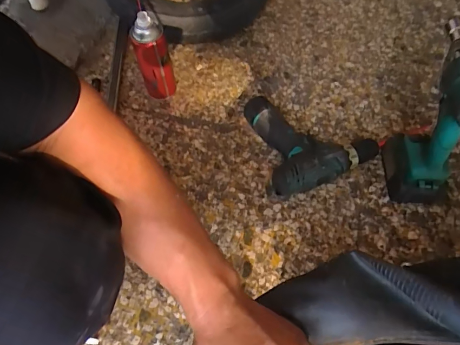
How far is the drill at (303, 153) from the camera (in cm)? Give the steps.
Edges: (244, 107), (374, 158)
Actual size: about 24.7 cm
Size in the image = sqrt((374 - 244)^2 + (158 - 107)^2) = 140 px
Focal length: about 370 px
Distance = focal length * actual size / size in the image = 370 * 24.7 / 140 = 65.3 cm
